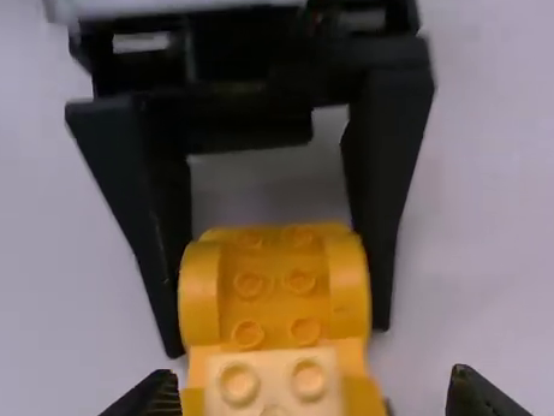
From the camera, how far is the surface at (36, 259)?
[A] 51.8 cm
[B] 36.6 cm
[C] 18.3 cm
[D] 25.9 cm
C
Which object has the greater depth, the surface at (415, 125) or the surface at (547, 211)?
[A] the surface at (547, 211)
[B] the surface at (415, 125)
A
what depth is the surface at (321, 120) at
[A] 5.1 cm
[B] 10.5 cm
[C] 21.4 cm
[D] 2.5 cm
C
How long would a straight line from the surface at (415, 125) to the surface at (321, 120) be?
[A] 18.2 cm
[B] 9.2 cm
B
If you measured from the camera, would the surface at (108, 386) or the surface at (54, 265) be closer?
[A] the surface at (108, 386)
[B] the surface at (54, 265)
A
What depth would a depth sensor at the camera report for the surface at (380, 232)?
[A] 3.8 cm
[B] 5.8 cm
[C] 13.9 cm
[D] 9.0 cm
C
